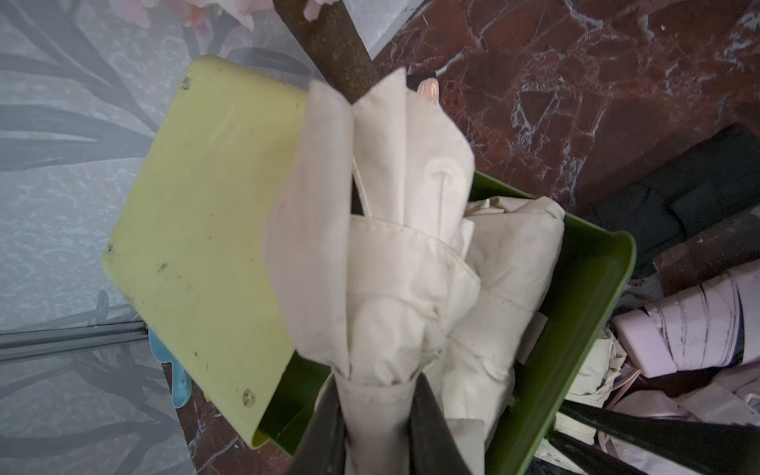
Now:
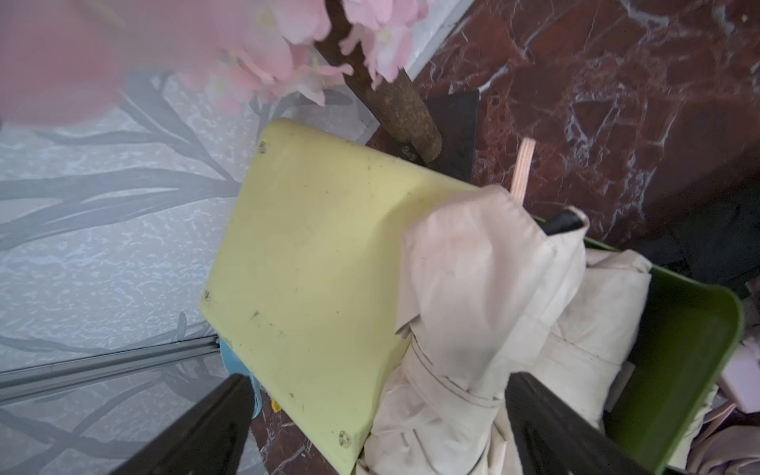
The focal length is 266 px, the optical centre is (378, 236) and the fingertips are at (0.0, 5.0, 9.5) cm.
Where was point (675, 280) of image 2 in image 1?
[585, 228]
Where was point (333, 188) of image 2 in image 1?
[259, 126]
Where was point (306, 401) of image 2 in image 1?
[211, 360]
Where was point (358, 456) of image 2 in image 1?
[262, 417]
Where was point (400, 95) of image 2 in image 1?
[349, 54]
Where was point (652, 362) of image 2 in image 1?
[562, 313]
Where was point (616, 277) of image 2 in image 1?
[531, 221]
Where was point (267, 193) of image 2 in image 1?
[187, 133]
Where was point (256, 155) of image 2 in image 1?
[178, 92]
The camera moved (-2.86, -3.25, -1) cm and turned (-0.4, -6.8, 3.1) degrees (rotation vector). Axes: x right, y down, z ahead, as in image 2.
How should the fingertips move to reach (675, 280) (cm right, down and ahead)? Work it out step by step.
Same point in image 1: (585, 228)
Lens distortion: small
Corrected for the turn = (585, 228) rotated by (0.4, 6.8, -3.1) degrees = (640, 212)
Parallax in y = 212 - 280 = -68 px
Pixels from centre = 212 - 236 = -24 px
Depth = (focal length × move down - pixels from centre × move ahead) / parallax = (266 × (-3.25) - (-24) × (-1)) / (-68) = (-864.5 - 24) / (-68) = -888.5 / (-68) = 13.1 cm
Right of the camera ≈ 14.7 cm
Down from the camera ≈ 2.0 cm
From the fingertips = (right, down, depth) - fingertips = (14.7, 2.0, 13.1) - (0.0, 5.0, 9.5) = (14.7, -3.0, 3.6) cm
If I closed now, would that point be between the fingertips? no
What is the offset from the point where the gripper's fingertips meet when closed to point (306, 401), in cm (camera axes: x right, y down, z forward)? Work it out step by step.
Same point in image 1: (211, 360)
Lens distortion: small
Corrected for the turn = (211, 360) rotated by (0.4, 6.8, -3.1) degrees = (259, 358)
Parallax in x = 259 - 306 = -47 px
Pixels from centre = 259 - 378 = -119 px
Depth = (focal length × move right - pixels from centre × move ahead) / parallax = (266 × (-2.86) - (-119) × (-1)) / (-47) = (-760.76 - 119) / (-47) = -879.76 / (-47) = 18.7 cm
Right of the camera ≈ -5.1 cm
Down from the camera ≈ 10.9 cm
From the fingertips = (right, down, depth) - fingertips = (-5.1, 10.9, 18.7) - (0.0, 5.0, 9.5) = (-5.1, 5.9, 9.2) cm
If I closed now, would that point be between the fingertips? no
